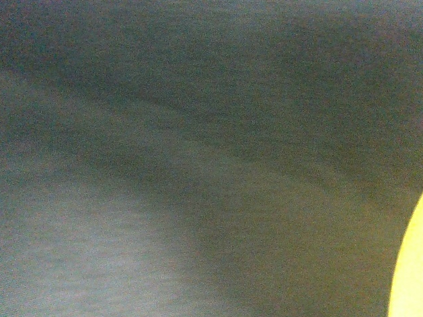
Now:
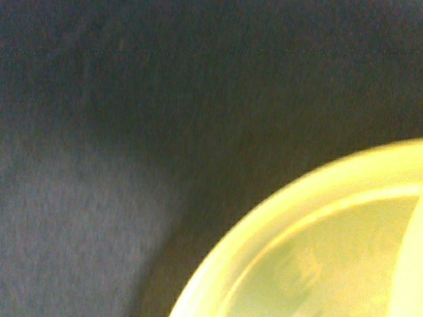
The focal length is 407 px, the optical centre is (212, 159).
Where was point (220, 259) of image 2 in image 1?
out of view
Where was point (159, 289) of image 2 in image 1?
out of view
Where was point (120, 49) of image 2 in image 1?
out of view
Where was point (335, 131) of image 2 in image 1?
out of view
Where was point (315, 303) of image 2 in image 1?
out of view
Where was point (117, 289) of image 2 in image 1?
out of view
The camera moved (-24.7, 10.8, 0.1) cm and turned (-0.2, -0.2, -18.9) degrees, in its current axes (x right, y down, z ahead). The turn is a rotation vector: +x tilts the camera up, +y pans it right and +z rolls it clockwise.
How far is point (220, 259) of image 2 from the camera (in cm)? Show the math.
Match in image 1: out of view, so can't triangulate
Depth by eye ≈ 12.0 cm
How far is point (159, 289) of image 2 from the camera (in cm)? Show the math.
Match in image 1: out of view, so can't triangulate
Depth by eye ≈ 13.9 cm
